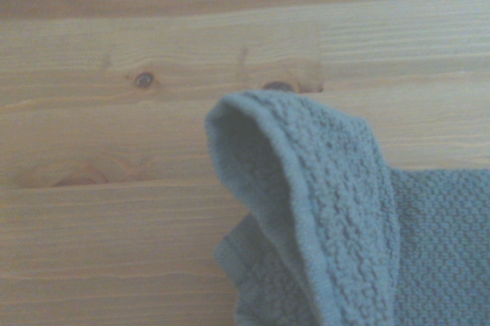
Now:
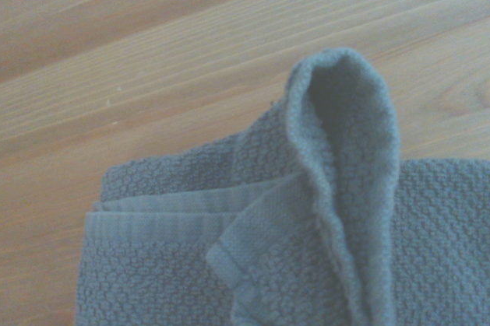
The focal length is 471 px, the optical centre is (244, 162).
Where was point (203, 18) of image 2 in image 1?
out of view
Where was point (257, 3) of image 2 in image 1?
out of view
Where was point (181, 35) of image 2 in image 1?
out of view
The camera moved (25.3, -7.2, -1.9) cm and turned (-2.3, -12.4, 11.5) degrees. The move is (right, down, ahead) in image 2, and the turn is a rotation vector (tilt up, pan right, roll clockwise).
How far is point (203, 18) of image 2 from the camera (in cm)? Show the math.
Same point in image 1: out of view, so can't triangulate
Depth by eye ≈ 21.3 cm
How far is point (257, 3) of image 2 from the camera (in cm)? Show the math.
Same point in image 1: out of view, so can't triangulate
Depth by eye ≈ 20.8 cm
